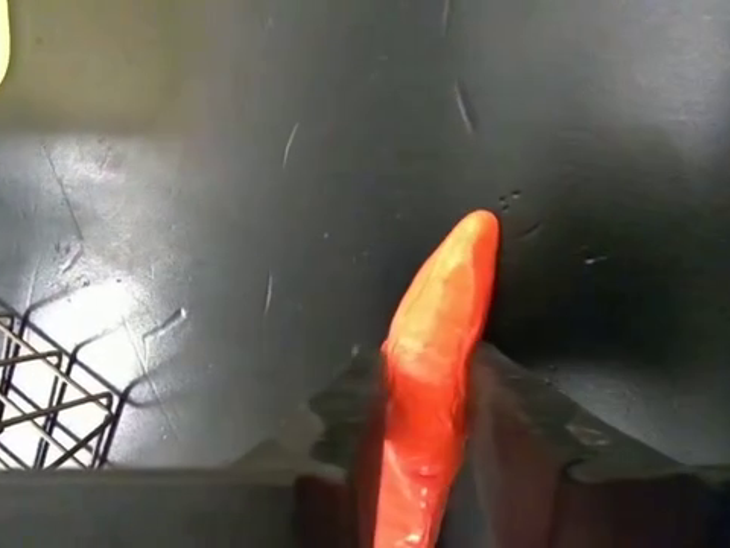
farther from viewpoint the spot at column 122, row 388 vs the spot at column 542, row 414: The spot at column 122, row 388
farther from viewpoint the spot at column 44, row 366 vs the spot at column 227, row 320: The spot at column 44, row 366
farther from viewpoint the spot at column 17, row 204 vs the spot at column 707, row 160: The spot at column 17, row 204
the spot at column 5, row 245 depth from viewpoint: 17.6 centimetres
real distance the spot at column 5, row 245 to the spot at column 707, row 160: 21.1 centimetres
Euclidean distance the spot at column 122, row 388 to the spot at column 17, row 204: 7.3 centimetres
